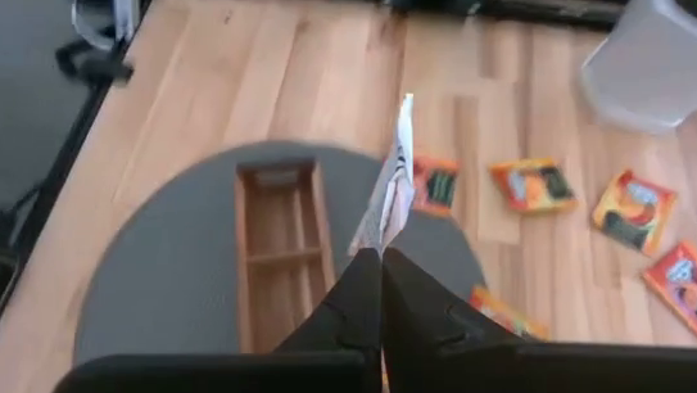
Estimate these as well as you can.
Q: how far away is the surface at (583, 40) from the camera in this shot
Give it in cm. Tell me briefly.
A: The surface at (583, 40) appears at a camera distance of 53.5 cm.
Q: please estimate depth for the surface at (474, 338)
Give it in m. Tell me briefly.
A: From where the picture was taken, the surface at (474, 338) is about 0.062 m away.
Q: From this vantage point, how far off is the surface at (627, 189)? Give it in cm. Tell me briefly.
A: The depth of the surface at (627, 189) is 43.5 cm.
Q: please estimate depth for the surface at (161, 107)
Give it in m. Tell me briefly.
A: The distance from the camera to the surface at (161, 107) is 0.466 m.
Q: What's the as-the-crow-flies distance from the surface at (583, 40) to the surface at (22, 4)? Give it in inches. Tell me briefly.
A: The Euclidean distance from the surface at (583, 40) to the surface at (22, 4) measures 28.7 in.
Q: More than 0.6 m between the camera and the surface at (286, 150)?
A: Nope.
